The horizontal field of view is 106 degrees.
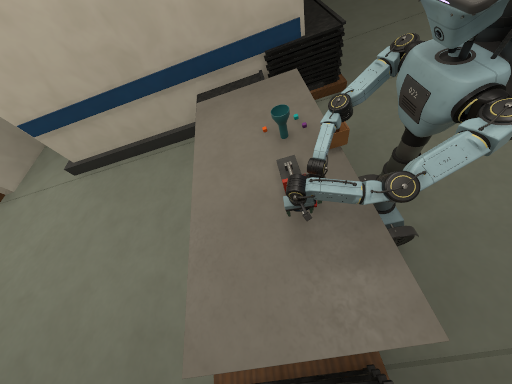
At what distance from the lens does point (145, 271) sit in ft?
6.737

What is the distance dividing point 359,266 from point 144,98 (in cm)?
302.6

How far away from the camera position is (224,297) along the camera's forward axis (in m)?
0.913

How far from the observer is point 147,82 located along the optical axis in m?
2.410

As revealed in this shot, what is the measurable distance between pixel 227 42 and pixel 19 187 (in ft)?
15.286

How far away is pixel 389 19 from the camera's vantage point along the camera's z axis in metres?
3.396

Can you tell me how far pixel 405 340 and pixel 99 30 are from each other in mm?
3282

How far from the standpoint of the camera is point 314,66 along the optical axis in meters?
2.487

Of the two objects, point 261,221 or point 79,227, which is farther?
point 79,227

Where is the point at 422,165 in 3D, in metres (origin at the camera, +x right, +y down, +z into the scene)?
(0.479, -0.076, 0.560)

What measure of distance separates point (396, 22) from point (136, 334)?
5602 mm

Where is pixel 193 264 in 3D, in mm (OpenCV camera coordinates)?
(-333, 386, 1039)

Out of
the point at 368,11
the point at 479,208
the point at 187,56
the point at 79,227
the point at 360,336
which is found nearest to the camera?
the point at 360,336

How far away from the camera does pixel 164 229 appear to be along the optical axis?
89.63 inches

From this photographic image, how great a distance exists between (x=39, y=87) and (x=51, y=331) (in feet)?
8.910

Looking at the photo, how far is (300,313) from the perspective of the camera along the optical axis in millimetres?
804

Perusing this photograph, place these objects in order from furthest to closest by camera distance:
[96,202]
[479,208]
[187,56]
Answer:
[96,202] → [187,56] → [479,208]

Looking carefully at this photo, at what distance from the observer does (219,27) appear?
208.9 centimetres

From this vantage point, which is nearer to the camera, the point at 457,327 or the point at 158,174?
the point at 457,327

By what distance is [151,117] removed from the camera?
281.0 centimetres

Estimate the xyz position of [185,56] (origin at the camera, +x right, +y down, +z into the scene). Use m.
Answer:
(-0.818, -1.572, 2.261)

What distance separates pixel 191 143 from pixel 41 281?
2.506 meters

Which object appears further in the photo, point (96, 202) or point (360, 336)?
point (96, 202)
